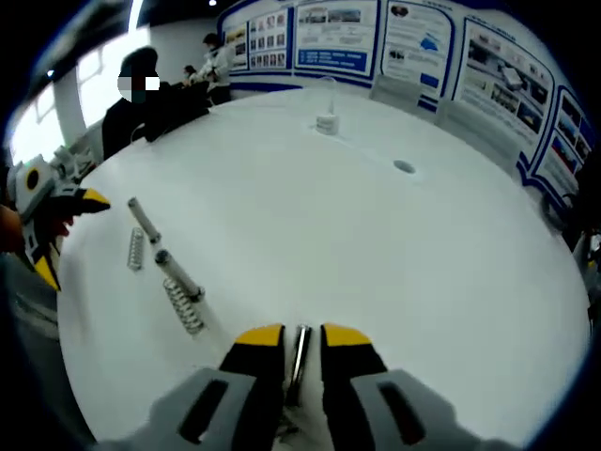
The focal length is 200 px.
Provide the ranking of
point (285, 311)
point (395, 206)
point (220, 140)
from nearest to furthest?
1. point (285, 311)
2. point (395, 206)
3. point (220, 140)

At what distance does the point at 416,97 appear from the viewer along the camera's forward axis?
1175 mm

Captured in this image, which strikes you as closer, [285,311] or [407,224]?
[285,311]

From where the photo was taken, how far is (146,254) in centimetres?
16.4

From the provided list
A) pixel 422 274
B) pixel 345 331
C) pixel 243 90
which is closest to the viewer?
pixel 345 331

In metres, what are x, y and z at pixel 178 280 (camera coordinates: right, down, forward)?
(-0.087, 0.034, 0.115)

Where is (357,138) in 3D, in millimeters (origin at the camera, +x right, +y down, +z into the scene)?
(109, -191, 361)

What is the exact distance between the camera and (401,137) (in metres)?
0.403

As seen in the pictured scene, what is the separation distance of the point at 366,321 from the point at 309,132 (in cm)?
35.9

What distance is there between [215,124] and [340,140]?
323 millimetres

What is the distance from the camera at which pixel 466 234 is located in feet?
0.658

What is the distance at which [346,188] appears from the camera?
9.51 inches

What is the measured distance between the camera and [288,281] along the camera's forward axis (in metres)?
0.157

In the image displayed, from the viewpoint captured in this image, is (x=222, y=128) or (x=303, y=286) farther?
(x=222, y=128)

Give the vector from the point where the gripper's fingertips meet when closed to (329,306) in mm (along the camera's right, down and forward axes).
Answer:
(16, -4, 18)

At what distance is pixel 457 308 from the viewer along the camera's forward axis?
13.6 cm

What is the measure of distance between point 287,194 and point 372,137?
0.273 metres

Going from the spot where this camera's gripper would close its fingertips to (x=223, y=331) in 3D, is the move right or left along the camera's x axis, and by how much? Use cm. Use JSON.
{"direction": "left", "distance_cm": 6.4}

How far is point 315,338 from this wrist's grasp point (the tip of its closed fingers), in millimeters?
15

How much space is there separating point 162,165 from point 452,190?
0.524m

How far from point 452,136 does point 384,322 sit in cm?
79.2

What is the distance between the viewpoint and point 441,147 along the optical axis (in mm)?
416

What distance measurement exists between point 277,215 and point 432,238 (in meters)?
0.178

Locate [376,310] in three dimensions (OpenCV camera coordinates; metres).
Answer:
(0.058, 0.062, 0.141)

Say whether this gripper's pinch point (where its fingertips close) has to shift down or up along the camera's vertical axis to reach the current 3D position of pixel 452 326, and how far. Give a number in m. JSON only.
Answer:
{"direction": "down", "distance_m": 0.023}

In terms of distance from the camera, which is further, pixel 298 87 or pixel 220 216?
pixel 298 87

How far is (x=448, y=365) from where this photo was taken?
0.102 metres
